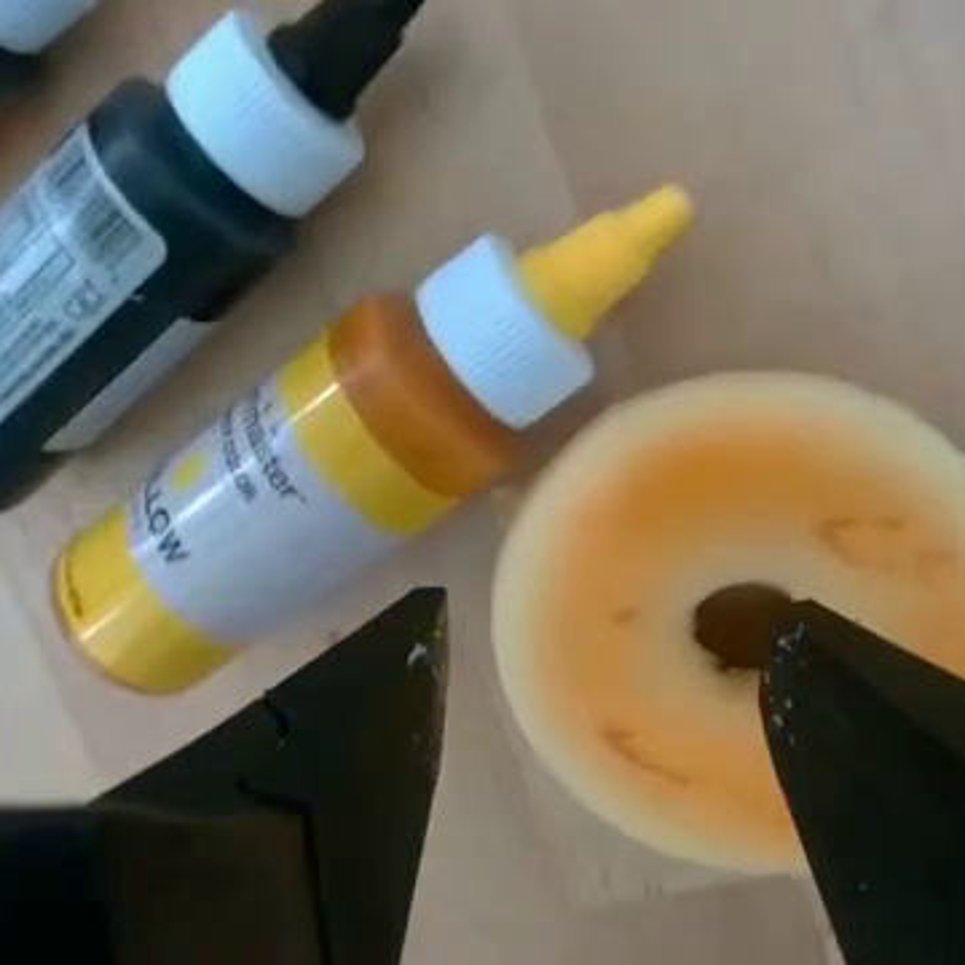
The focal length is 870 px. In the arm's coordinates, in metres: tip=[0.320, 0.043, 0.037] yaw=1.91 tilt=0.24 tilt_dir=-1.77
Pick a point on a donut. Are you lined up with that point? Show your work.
Donut: pixel (757, 491)
Spot straight below the gripper: (630, 569)
Gap right in the picture ≈ 0.017 m
Gap up in the picture ≈ 0.012 m
Picture right, in the arm's axes = (cos(yaw), sin(yaw)) = (cos(1.91), sin(1.91)) = (-0.333, 0.943)
Picture up, in the arm's axes = (-sin(yaw), cos(yaw)) = (-0.943, -0.333)
Move = gap right × picture right + gap up × picture up = 0.017 × (-0.333, 0.943) + 0.012 × (-0.943, -0.333) = (-0.017, 0.012) m
Goal = tip + move = (0.320, 0.043) + (-0.017, 0.012) = (0.303, 0.055) m
Length of the move = √((-0.017)² + 0.012²) = 0.021 m
Lined up (within 0.02 m)? 0.021 ≥ 0.02, so no
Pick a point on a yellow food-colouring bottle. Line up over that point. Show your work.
Yellow food-colouring bottle: pixel (333, 465)
Spot straight below the gripper: (630, 569)
Gap right in the picture ≈ -0.045 m
Gap up in the picture ≈ 0.015 m
Picture right, in the arm's axes = (cos(yaw), sin(yaw)) = (cos(1.91), sin(1.91)) = (-0.333, 0.943)
Picture up, in the arm's axes = (-sin(yaw), cos(yaw)) = (-0.943, -0.333)
Move = gap right × picture right + gap up × picture up = -0.045 × (-0.333, 0.943) + 0.015 × (-0.943, -0.333) = (0.001, -0.047) m
Goal = tip + move = (0.320, 0.043) + (0.001, -0.047) = (0.321, -0.004) m
Length of the move = √(0.001² + (-0.047)²) = 0.047 m
Lined up before the move (within 0.02 m)? 0.047 ≥ 0.02, so no
